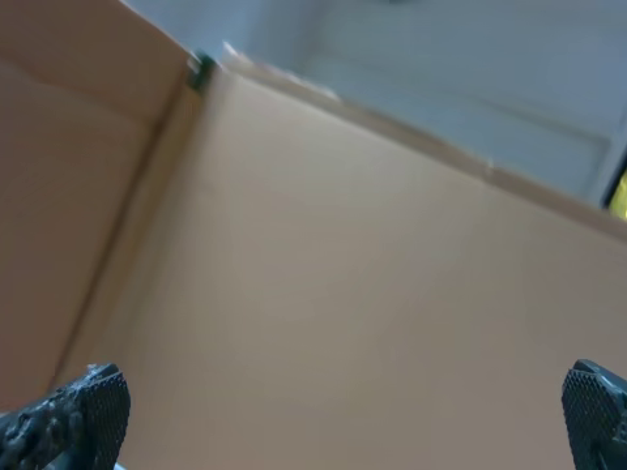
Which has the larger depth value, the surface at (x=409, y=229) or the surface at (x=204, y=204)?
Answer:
The surface at (x=204, y=204)
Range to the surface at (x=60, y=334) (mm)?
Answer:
728 mm
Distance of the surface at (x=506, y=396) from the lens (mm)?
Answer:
601 mm
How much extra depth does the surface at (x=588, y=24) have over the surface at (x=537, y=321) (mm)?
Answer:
1311 mm
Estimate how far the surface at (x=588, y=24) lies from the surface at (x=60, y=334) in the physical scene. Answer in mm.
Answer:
2395 mm
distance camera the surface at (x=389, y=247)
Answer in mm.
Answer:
665 mm
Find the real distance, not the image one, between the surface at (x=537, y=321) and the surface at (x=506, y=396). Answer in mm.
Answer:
120 mm
